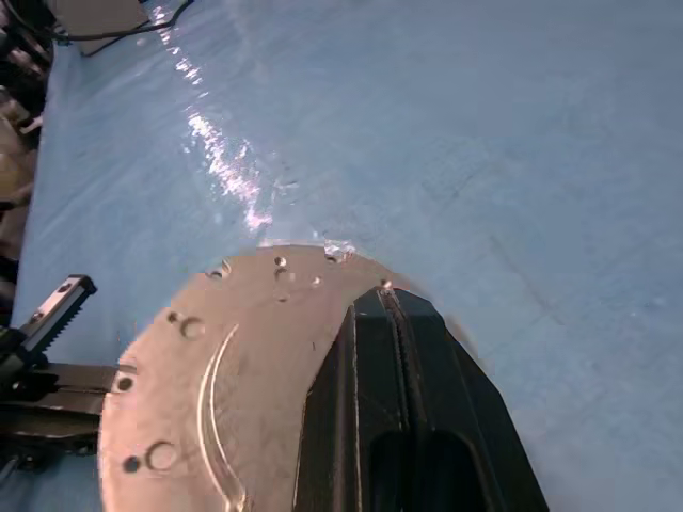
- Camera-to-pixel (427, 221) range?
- 21.7 centimeters
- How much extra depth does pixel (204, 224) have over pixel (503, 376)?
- 11.3 centimeters
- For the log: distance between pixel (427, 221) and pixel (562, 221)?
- 6.3 centimeters
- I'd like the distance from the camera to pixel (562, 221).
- 19.2 centimeters
